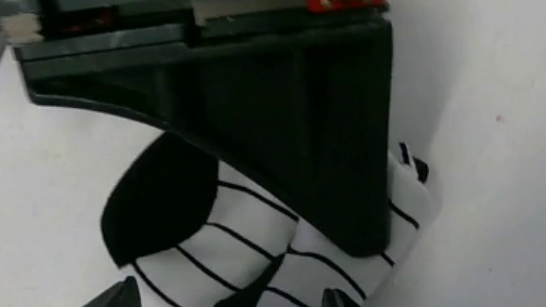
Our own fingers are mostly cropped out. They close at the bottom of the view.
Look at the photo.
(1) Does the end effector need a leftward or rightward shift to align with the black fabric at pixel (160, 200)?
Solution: Left
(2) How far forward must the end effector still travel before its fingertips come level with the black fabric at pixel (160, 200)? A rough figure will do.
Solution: 7 centimetres
